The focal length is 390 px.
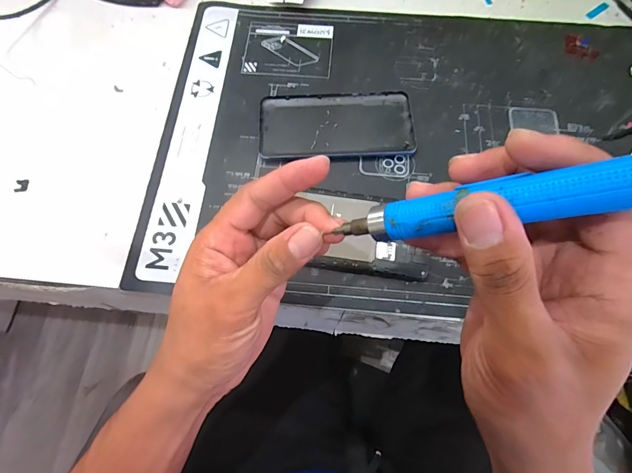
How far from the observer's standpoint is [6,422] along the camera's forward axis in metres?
1.016

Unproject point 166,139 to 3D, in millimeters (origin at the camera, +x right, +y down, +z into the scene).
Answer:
(-146, -94, 376)

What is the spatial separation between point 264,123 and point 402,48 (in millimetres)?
176

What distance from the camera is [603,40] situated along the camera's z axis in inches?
16.41

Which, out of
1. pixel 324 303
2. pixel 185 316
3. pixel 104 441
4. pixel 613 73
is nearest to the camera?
pixel 185 316

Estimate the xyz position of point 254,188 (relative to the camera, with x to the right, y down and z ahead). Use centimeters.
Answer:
(-3.5, -2.8, 22.2)

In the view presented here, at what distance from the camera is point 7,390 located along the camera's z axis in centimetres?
103.2

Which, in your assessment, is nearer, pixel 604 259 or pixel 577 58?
pixel 604 259

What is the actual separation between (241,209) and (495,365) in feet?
0.490

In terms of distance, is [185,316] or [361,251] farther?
[361,251]

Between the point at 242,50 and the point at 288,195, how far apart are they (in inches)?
10.71

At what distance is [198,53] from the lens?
1.369 ft

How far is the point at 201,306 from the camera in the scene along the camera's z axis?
0.689 feet

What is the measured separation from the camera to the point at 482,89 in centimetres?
39.8

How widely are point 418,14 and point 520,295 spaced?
406 millimetres

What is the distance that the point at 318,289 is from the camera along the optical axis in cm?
31.9

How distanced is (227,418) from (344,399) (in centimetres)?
18.7

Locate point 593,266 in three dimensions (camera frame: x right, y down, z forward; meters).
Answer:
(0.110, 0.012, 0.153)

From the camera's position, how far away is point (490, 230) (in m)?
0.145

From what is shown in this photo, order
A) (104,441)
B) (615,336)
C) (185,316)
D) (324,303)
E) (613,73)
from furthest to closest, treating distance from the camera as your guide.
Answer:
(613,73) → (324,303) → (104,441) → (185,316) → (615,336)

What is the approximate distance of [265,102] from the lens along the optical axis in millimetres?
386

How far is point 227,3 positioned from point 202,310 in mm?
391

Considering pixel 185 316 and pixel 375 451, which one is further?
pixel 375 451
